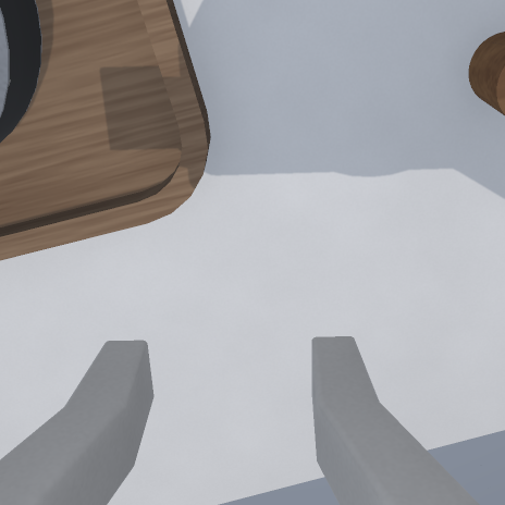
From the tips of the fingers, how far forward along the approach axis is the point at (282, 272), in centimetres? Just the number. 10.2
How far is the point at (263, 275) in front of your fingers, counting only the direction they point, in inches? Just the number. 4.0
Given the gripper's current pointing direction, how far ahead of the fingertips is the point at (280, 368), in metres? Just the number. 0.102
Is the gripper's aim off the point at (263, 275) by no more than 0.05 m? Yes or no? yes
